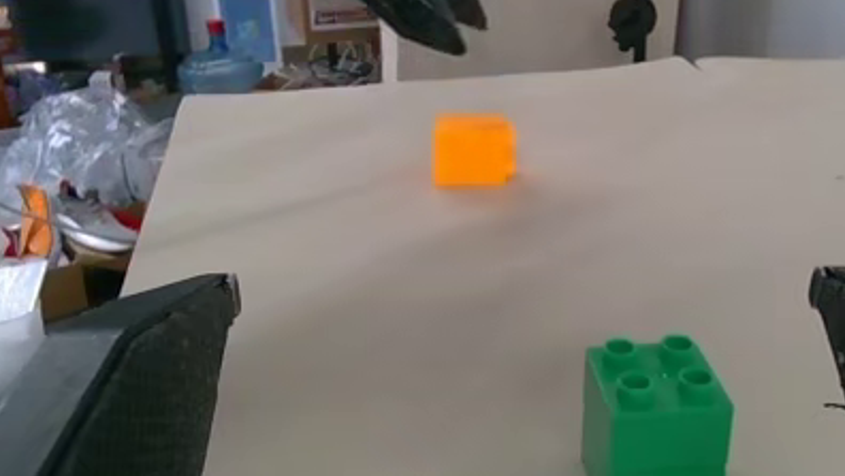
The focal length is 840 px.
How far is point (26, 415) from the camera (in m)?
0.066
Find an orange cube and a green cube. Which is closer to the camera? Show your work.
Orange cube: pixel (472, 146), depth ≈ 44.0 cm
Green cube: pixel (658, 408), depth ≈ 21.3 cm
Compare the depths: 21.3 < 44.0
Answer: green cube
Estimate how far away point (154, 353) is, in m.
0.079
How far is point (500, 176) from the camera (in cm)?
44.9
